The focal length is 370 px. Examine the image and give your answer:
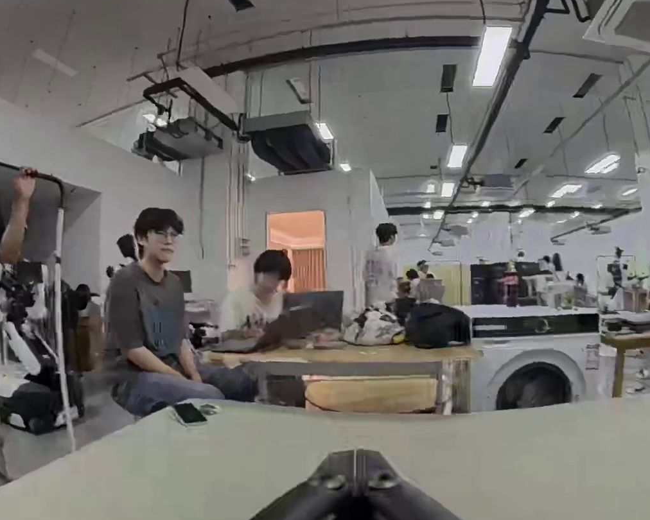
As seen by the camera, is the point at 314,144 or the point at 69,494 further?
the point at 314,144

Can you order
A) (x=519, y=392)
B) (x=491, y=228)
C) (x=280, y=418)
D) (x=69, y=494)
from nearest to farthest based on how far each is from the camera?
(x=69, y=494)
(x=280, y=418)
(x=519, y=392)
(x=491, y=228)

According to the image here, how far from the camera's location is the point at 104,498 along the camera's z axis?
0.51 meters

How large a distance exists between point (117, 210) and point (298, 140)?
9.490 ft

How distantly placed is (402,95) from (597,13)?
5.24m

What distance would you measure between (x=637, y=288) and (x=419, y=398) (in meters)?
5.47

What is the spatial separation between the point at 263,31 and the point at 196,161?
8.418 ft

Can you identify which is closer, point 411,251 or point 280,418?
point 280,418

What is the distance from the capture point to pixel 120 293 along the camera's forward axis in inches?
54.71

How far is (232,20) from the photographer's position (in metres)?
4.94

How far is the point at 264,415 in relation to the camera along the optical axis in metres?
1.08

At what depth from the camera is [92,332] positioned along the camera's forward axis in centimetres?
424.3

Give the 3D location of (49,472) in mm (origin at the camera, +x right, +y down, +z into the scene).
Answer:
(-609, 439, 555)

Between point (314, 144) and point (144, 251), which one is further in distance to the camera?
point (314, 144)

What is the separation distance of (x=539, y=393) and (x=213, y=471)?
4.231ft

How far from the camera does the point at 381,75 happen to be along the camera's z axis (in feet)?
21.66

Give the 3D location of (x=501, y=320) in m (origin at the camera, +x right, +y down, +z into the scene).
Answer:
(0.694, 0.231, 1.311)

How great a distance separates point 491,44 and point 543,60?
370.1 cm

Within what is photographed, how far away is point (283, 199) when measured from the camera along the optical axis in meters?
6.65

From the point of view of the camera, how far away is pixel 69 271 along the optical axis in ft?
14.25

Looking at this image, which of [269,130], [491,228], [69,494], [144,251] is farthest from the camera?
[491,228]

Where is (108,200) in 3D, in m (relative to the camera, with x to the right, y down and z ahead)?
(-3.012, -0.876, 4.541)

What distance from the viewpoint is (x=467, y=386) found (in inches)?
51.99
